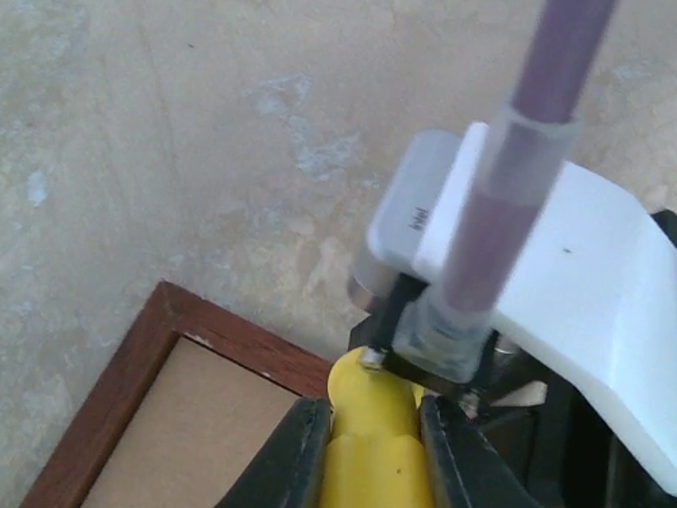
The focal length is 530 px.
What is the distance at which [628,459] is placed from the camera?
0.336ft

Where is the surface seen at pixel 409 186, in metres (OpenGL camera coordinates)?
(0.014, 0.013, -0.103)

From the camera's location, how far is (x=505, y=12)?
0.847ft

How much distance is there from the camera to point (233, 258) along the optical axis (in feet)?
0.740

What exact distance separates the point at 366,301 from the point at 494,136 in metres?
0.047

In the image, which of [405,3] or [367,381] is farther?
[405,3]

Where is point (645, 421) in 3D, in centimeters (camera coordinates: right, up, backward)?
(5.5, -3.0, -9.2)

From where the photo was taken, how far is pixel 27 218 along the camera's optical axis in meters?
0.229

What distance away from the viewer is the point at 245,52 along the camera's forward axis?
25.1 cm

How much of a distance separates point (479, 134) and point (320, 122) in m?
0.138

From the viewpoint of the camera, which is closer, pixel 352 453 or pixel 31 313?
pixel 352 453

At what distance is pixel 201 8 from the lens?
25.7 cm

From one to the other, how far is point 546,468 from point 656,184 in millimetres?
175

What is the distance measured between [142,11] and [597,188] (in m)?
0.232

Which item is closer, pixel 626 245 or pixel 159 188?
pixel 626 245

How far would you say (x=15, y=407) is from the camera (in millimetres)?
210

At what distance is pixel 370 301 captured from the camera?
0.100 metres

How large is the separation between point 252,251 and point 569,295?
0.152 meters

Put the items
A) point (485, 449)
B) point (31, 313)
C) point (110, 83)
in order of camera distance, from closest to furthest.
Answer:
point (485, 449)
point (31, 313)
point (110, 83)

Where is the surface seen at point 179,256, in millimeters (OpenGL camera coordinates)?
(-66, -1, -226)

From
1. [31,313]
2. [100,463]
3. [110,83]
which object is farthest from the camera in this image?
[110,83]

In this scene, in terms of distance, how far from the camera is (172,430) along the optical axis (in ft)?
0.665

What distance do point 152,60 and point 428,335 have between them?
217 millimetres
